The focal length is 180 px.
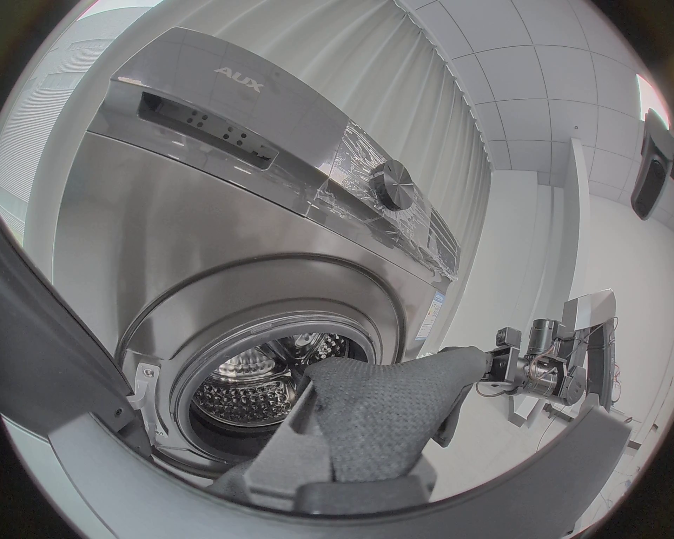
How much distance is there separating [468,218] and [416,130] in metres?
1.165

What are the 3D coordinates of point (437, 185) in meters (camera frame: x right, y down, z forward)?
(0.732, -0.612, 1.147)

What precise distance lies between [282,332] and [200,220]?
0.131 meters

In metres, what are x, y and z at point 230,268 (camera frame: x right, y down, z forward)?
(-0.098, 0.000, 0.152)

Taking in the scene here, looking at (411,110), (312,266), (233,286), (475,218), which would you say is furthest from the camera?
(475,218)

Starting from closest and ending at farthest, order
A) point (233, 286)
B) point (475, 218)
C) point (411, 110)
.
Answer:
point (233, 286) → point (411, 110) → point (475, 218)

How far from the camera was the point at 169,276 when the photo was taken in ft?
0.396

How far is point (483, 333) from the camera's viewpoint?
1.719m

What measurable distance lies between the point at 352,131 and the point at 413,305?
11.82 inches

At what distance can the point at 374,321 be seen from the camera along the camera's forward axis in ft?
0.949

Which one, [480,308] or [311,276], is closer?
[311,276]

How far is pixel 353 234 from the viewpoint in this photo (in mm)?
205

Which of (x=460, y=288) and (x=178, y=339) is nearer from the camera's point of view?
(x=178, y=339)

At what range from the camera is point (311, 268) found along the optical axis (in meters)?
0.201

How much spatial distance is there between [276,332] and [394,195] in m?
0.191

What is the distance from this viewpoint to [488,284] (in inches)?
71.03

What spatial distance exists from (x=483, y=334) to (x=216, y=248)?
2.543 metres

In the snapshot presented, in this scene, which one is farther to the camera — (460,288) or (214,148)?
(460,288)

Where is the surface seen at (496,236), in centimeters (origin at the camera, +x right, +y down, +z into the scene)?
(201.1, -41.8, 182.9)

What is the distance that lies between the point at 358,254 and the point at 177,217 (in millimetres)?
188

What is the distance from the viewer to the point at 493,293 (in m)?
1.748

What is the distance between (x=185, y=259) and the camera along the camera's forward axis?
0.125m

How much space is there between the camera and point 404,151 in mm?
905
